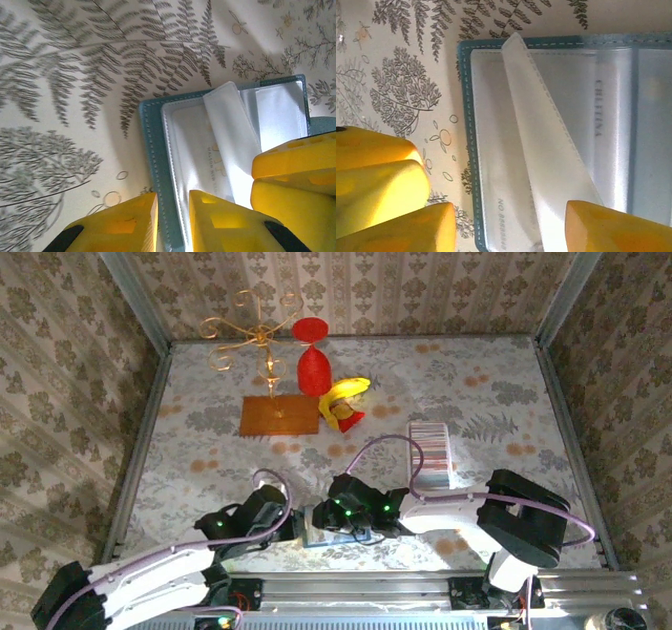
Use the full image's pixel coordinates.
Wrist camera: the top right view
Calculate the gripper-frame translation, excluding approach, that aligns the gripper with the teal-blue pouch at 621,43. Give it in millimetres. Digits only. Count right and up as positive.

[32, 50]

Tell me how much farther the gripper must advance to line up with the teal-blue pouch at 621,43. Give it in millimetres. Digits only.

17

